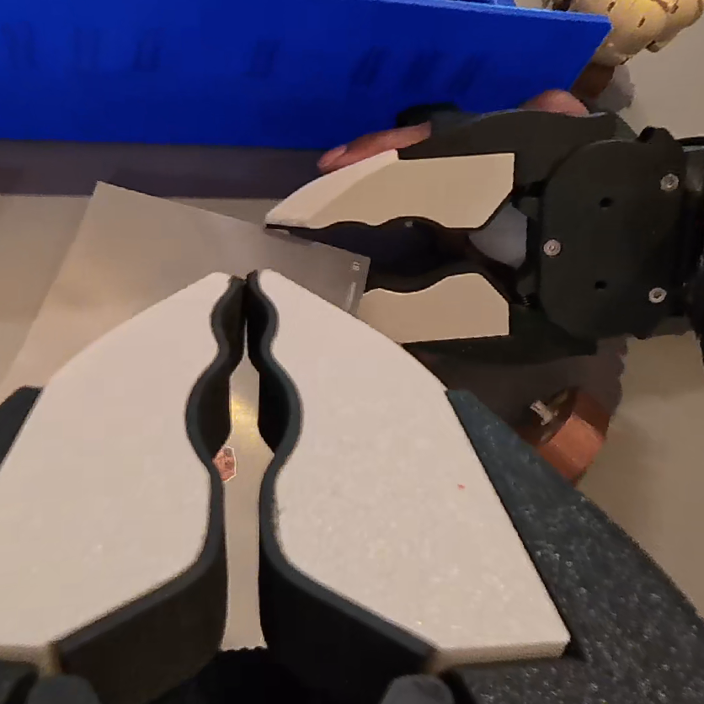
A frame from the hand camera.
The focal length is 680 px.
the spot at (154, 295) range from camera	11.0 inches
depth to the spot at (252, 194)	12.6 inches
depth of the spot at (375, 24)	10.3 inches
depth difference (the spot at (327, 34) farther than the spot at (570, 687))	7.7 inches
